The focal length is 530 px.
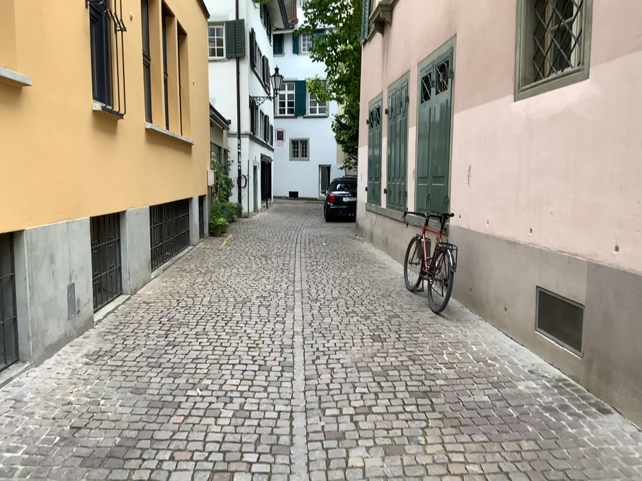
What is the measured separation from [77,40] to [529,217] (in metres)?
4.14

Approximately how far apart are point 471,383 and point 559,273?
107cm

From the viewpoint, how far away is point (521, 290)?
4535 millimetres

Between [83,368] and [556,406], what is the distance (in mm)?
3306

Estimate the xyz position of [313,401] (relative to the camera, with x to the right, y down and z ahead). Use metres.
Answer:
(-0.01, 1.07, 3.58)

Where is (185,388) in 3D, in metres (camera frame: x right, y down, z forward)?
(-0.90, 1.02, 3.70)

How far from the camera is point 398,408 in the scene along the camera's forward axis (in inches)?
135

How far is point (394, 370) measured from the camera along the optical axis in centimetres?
409

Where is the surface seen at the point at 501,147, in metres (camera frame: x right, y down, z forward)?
(1.71, -0.86, 4.92)

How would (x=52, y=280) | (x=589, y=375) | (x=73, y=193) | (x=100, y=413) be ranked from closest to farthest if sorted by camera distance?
(x=100, y=413) < (x=589, y=375) < (x=52, y=280) < (x=73, y=193)

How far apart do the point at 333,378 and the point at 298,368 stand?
0.33 m

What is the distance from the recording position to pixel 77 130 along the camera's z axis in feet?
15.4

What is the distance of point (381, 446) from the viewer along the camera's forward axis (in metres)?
2.97

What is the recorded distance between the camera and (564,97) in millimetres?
3918

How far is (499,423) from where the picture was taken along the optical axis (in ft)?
10.4

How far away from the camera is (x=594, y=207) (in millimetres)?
3533

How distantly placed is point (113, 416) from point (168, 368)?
0.83 metres

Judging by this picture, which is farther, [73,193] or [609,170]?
[73,193]

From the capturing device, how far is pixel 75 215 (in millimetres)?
4664

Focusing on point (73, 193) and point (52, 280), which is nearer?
point (52, 280)

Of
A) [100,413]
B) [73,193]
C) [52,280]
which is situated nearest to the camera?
[100,413]

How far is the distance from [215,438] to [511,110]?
3663 mm

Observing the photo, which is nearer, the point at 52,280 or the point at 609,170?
the point at 609,170
